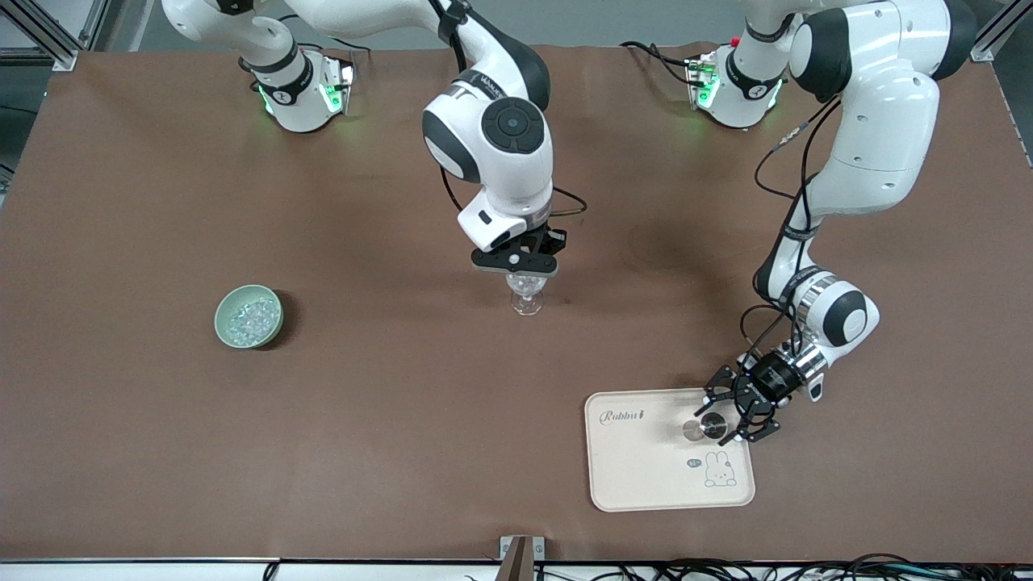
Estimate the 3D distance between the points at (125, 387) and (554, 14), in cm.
226.3
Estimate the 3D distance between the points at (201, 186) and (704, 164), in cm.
118.6
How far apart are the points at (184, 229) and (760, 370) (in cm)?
125.2
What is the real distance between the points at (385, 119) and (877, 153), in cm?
103.5
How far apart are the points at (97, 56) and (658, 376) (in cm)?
162.9
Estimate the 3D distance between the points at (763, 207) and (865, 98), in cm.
53.9
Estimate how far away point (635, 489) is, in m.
0.99
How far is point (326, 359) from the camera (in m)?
1.10
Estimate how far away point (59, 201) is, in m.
1.24
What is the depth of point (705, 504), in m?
0.98
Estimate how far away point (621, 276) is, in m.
1.15
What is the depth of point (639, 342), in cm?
109.5
